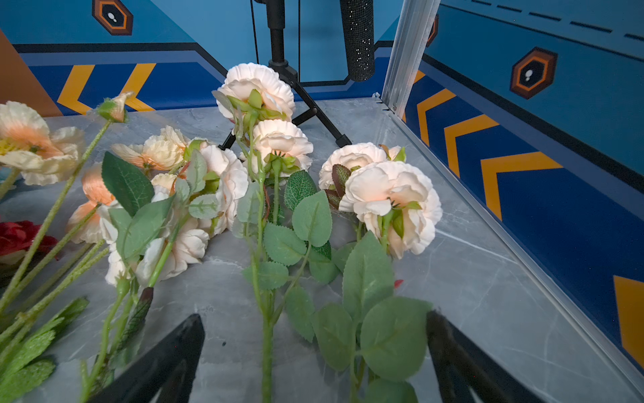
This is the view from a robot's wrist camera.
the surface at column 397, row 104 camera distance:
0.47m.
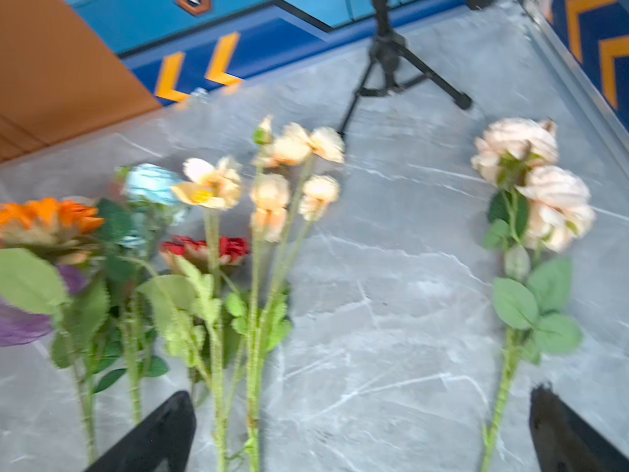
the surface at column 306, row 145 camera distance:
0.41m.
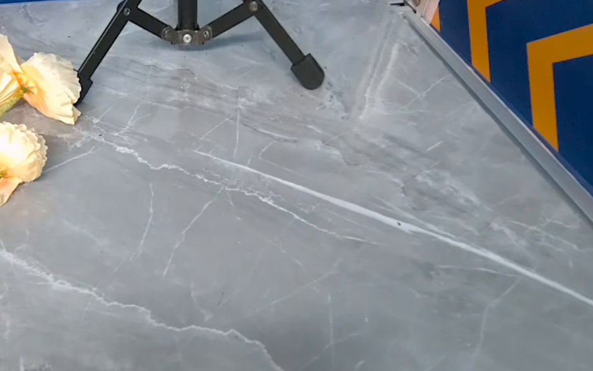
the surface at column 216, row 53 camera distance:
0.33m.
